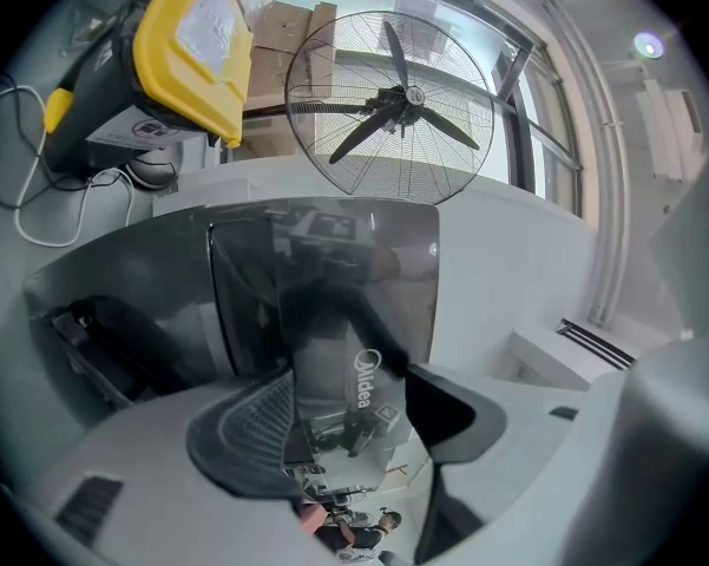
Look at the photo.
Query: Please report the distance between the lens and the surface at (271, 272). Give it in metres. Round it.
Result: About 0.07m.
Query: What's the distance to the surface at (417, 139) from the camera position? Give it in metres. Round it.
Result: About 0.56m.
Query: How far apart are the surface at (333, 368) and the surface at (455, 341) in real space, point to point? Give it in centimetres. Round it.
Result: About 134cm.
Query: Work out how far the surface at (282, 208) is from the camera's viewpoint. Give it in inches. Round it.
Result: About 3in.
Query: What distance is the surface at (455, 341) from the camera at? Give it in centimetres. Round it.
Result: About 114cm.
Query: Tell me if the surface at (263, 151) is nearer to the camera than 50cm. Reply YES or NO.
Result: NO.
